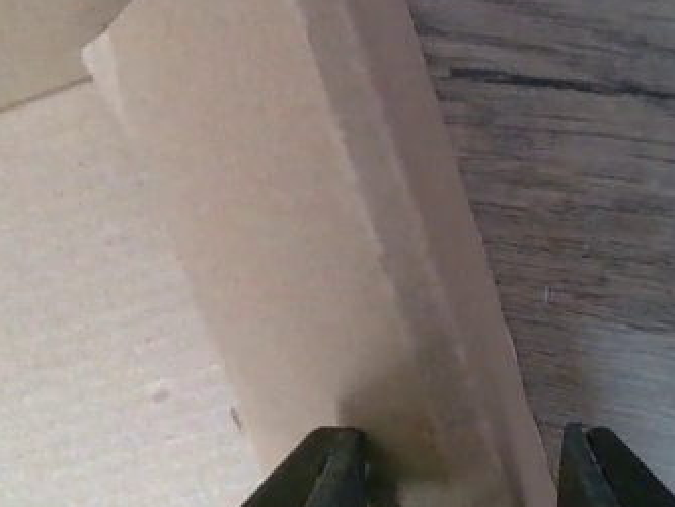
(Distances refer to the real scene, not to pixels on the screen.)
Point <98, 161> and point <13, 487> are 6.9 cm apart.
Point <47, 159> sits 15.6 cm from the camera.
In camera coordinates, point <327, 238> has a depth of 9.4 cm.
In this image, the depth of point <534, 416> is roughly 13.9 cm.
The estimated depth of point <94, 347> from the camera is 16.1 cm.
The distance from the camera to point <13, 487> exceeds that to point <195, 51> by 6.6 cm.
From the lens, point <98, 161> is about 15.4 cm away.
